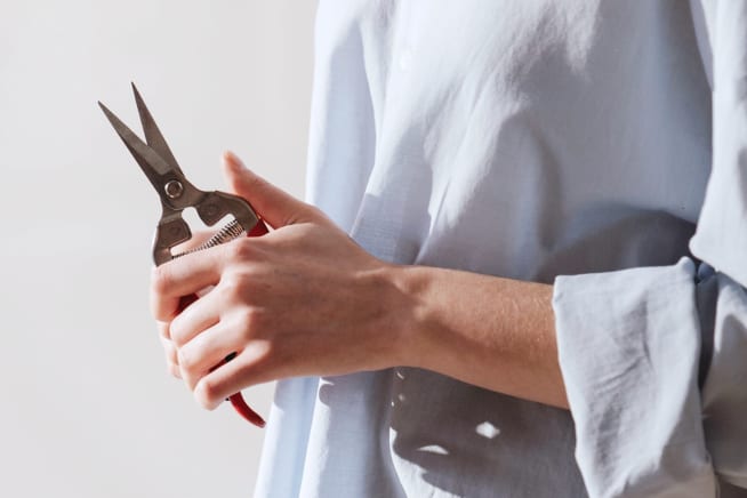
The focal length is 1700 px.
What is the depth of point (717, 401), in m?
0.754
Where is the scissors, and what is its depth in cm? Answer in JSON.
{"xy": [177, 203], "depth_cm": 88.4}
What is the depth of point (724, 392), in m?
0.749
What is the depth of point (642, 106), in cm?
80.0
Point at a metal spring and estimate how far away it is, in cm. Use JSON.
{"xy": [217, 238], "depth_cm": 87.6}
